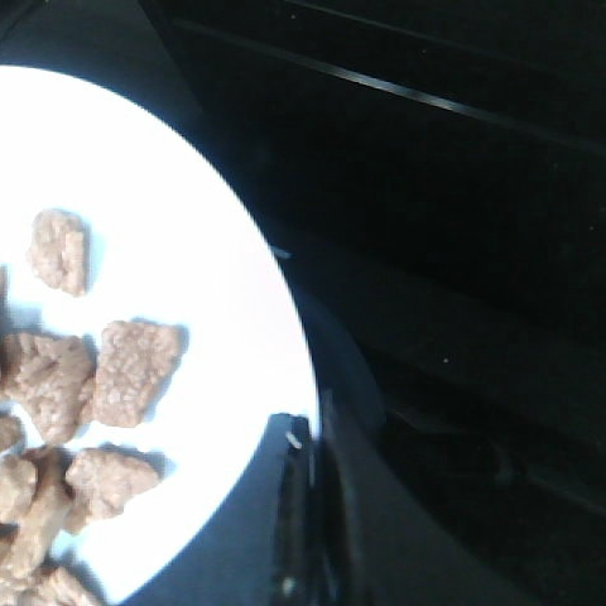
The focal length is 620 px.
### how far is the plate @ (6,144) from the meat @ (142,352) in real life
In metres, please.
0.062 metres

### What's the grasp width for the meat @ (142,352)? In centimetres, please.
1.7 centimetres

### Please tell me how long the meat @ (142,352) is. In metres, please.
0.026 metres

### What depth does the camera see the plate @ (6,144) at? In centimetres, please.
15.8 centimetres

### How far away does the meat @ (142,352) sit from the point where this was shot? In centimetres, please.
15.9 centimetres

